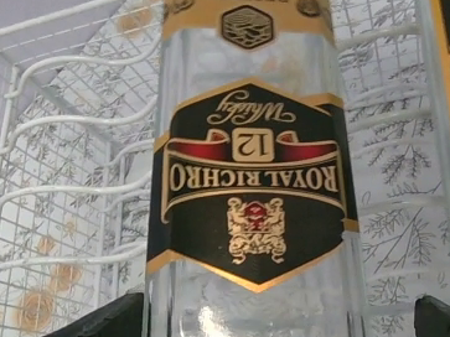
Hit the wine rack at (35, 175) sideways toward the nearest side edge of the frame. Which way is that, right or left?
left
Which way, right or left, is the wrong direction to pan the camera to centre the wine rack at (35, 175)?
right
